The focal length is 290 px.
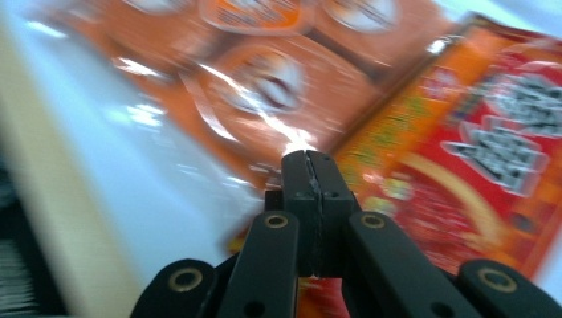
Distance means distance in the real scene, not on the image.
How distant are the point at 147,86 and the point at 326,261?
128 mm

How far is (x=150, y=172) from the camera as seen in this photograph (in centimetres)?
14.2

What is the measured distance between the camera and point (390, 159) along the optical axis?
5.01 inches

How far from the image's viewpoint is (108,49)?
163 mm

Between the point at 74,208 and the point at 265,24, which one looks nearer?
the point at 74,208

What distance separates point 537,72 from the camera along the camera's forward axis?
15.7 cm

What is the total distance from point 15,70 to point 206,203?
140 millimetres

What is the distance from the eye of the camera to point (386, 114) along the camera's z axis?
14.1 centimetres

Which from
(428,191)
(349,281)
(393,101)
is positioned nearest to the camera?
(349,281)

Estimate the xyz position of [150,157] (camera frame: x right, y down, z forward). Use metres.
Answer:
(-0.063, -0.001, 0.140)

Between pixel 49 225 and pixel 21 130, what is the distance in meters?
0.057

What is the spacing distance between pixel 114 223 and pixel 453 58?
0.647ft

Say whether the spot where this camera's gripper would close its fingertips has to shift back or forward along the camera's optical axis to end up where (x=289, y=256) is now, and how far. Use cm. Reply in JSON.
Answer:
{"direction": "back", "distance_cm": 5.3}

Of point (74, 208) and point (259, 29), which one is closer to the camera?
point (74, 208)

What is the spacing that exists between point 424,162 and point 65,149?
175 millimetres

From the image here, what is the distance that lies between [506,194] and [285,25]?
0.460 feet

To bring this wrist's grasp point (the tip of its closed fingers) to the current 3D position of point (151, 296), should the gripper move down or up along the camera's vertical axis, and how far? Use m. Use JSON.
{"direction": "down", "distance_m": 0.018}

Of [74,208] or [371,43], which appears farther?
[371,43]

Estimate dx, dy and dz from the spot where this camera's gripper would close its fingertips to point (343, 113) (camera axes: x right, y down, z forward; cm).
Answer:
(2.3, -2.9, 3.1)

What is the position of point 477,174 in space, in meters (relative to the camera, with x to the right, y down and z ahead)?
(0.087, 0.007, 0.126)

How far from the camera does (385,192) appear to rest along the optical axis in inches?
4.72

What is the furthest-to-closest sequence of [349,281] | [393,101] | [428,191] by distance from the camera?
1. [393,101]
2. [428,191]
3. [349,281]

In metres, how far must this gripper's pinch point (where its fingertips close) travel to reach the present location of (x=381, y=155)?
0.040

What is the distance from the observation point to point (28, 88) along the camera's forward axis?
158 millimetres

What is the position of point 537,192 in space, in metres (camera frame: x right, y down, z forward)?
(0.106, 0.014, 0.118)

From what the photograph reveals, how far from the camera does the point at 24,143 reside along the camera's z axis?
0.149 meters

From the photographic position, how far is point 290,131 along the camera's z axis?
13.8cm
